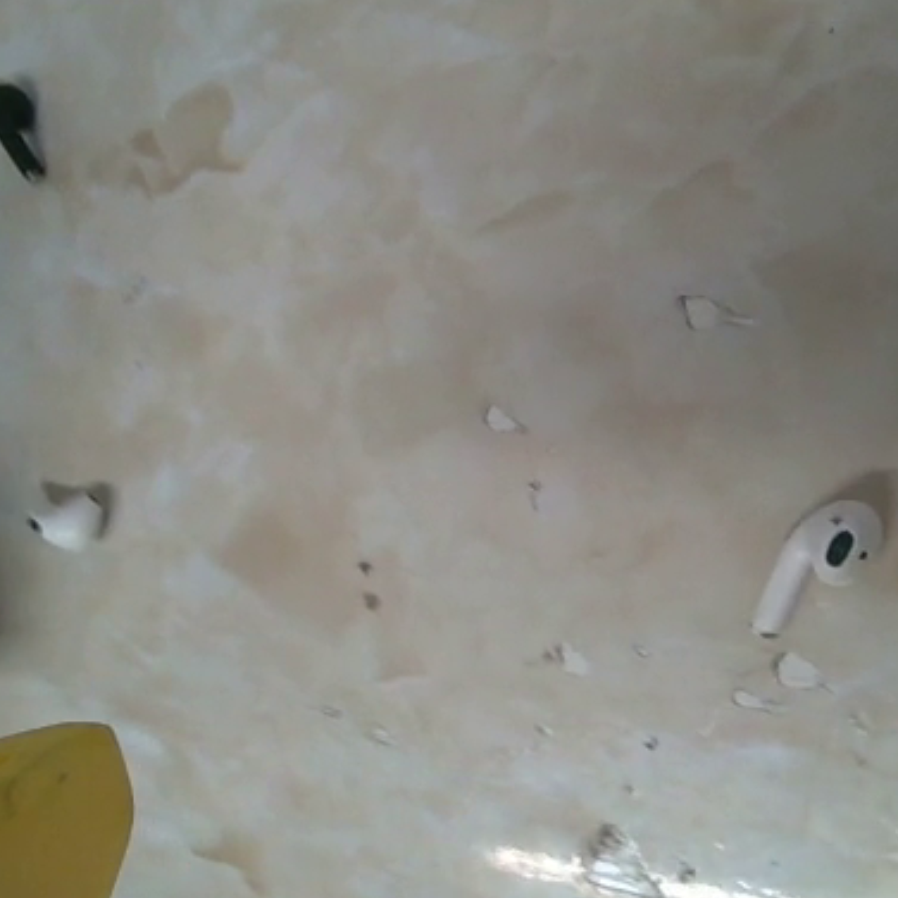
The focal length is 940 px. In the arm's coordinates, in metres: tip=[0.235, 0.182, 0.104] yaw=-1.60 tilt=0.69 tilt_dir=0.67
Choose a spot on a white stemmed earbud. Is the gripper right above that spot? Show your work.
White stemmed earbud: pixel (818, 563)
Going straight down, the gripper lands at: (811, 626)
Offset right in the picture ≈ 0.004 m
Offset up in the picture ≈ 0.013 m
Picture right, in the arm's axes = (cos(yaw), sin(yaw)) = (cos(-1.60), sin(-1.60)) = (-0.029, -1.000)
Picture up, in the arm's axes = (-sin(yaw), cos(yaw)) = (1.000, -0.029)
Move = offset right × picture right + offset up × picture up = 0.004 × (-0.029, -1.000) + 0.013 × (1.000, -0.029) = (0.013, -0.004) m
Target = tip + move = (0.235, 0.182) + (0.013, -0.004) = (0.248, 0.178) m
Length of the move = √(0.013² + (-0.004)²) = 0.014 m
Lined up (within 0.02 m)? 0.014 < 0.02, so yes
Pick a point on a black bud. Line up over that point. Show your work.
Black bud: pixel (13, 125)
Going straight down, the gripper lands at: (811, 626)
Offset right in the picture ≈ -0.235 m
Offset up in the picture ≈ 0.134 m
Picture right, in the arm's axes = (cos(yaw), sin(yaw)) = (cos(-1.60), sin(-1.60)) = (-0.029, -1.000)
Picture up, in the arm's axes = (-sin(yaw), cos(yaw)) = (1.000, -0.029)
Move = offset right × picture right + offset up × picture up = -0.235 × (-0.029, -1.000) + 0.134 × (1.000, -0.029) = (0.141, 0.231) m
Target = tip + move = (0.235, 0.182) + (0.141, 0.231) = (0.376, 0.413) m
Length of the move = √(0.141² + 0.231²) = 0.271 m
Lined up to begin with (within 0.02 m)? 0.271 ≥ 0.02, so no
